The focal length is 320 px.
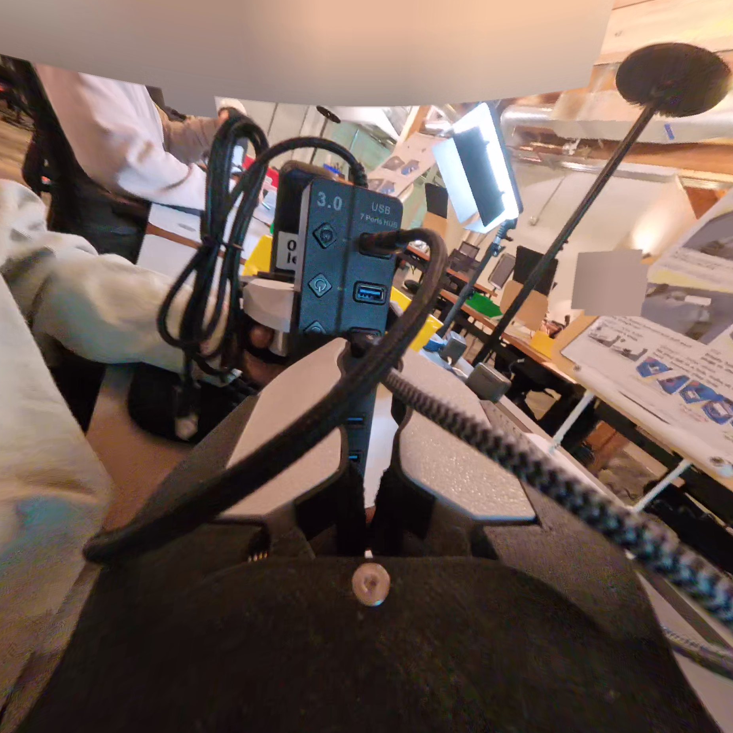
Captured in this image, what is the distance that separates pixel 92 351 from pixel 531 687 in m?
0.331

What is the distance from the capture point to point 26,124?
333.4cm

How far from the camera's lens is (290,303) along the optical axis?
143mm

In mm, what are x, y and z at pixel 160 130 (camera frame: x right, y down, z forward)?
(-458, -524, 707)

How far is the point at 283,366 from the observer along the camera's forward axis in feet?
0.663

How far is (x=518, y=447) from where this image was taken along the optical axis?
7.8cm

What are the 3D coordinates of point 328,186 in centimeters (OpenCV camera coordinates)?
(-1.7, -7.8, 13.7)

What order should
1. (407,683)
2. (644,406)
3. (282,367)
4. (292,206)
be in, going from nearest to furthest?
(407,683) < (282,367) < (292,206) < (644,406)

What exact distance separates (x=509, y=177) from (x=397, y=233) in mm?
863

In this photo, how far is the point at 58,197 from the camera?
2.407ft

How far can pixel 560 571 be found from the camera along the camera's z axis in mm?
55

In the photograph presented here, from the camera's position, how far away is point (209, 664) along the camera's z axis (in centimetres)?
4.2

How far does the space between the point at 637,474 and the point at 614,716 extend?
4.306 m

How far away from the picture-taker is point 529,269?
1912mm

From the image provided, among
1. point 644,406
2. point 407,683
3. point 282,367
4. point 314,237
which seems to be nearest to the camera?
point 407,683

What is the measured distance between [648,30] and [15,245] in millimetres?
4357

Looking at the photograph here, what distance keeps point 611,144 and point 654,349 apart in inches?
192.45

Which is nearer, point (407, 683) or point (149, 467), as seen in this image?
point (407, 683)

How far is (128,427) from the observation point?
9.30 inches

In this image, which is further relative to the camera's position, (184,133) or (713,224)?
(184,133)

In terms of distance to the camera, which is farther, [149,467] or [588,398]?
[588,398]

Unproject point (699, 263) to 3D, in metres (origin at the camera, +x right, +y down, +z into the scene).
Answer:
(0.488, -0.152, 0.460)

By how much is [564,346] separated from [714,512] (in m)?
1.444
